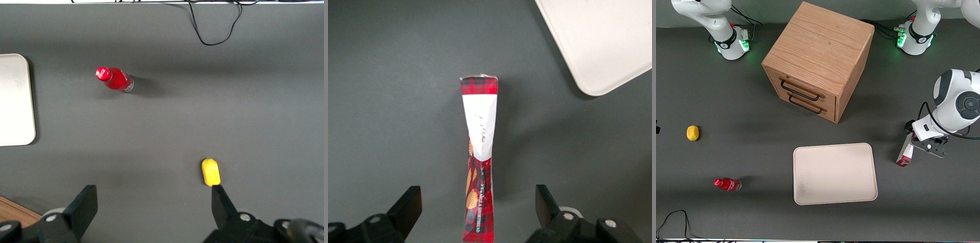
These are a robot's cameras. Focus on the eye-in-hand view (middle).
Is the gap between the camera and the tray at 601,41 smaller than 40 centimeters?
yes
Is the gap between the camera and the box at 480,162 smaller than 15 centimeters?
no
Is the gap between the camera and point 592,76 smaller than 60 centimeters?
yes
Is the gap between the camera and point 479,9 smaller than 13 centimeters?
no
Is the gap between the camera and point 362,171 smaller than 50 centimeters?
yes
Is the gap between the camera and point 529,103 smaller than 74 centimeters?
yes
